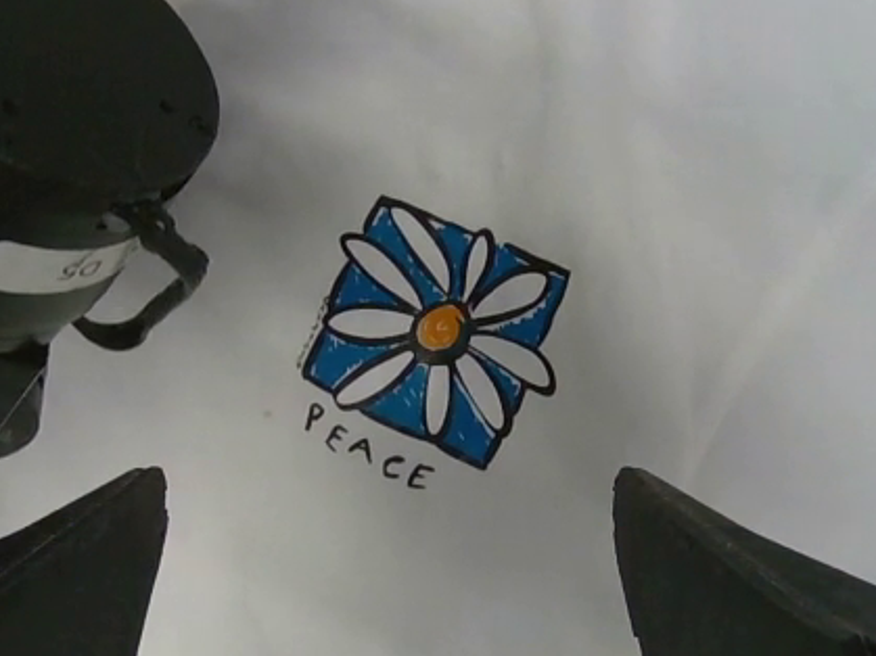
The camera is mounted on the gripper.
How far forward until the jaws are level with the white T-shirt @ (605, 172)? A rough figure will do. Spell it out.
Answer:
one hundred twenty-four millimetres
In the left-right direction, how far is the white T-shirt from the fingers? A rough figure will do. Spell it out.
Answer:
sixty-three millimetres to the right
